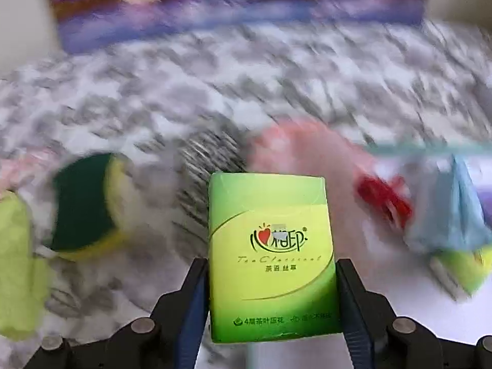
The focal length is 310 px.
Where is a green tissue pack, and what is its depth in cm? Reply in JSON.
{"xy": [273, 255], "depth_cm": 10.7}
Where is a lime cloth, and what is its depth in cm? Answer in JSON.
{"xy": [6, 269], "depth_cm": 22.1}
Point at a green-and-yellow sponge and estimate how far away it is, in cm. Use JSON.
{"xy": [87, 213], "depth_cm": 23.7}
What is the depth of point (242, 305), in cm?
10.0
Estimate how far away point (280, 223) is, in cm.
11.2
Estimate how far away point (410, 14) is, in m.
0.406
